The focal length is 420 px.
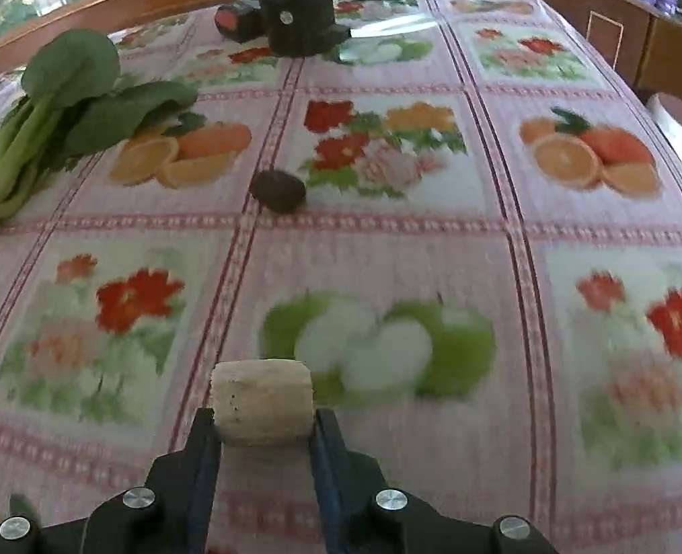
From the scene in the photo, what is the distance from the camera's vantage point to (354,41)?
0.303 metres

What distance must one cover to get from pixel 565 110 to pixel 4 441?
1.150 ft

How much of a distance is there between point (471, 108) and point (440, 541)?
23.1 centimetres

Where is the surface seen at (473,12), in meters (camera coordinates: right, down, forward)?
(0.139, -0.252, 0.325)

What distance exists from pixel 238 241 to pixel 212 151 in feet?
0.249

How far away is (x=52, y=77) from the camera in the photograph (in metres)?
0.234

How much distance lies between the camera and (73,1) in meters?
0.827

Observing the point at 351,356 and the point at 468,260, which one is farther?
the point at 468,260

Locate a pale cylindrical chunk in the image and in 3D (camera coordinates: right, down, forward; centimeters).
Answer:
[261,411], at (-2.1, 3.7, 10.7)

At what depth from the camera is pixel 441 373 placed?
13.8 cm

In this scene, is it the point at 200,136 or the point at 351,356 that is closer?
the point at 351,356

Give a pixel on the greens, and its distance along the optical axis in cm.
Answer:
(60, 114), 24.0 cm

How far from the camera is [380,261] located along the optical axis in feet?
0.553

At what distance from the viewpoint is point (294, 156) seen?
0.700 feet

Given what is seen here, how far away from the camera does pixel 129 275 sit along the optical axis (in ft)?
0.558

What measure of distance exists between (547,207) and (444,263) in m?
0.065

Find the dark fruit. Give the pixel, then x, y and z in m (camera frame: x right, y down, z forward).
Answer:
(277,191), at (-0.027, -0.038, 0.177)

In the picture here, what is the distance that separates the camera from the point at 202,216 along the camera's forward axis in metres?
0.190

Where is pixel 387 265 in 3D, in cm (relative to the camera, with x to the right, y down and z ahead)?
(1.9, -0.5, 16.7)

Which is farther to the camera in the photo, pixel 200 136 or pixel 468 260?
pixel 200 136
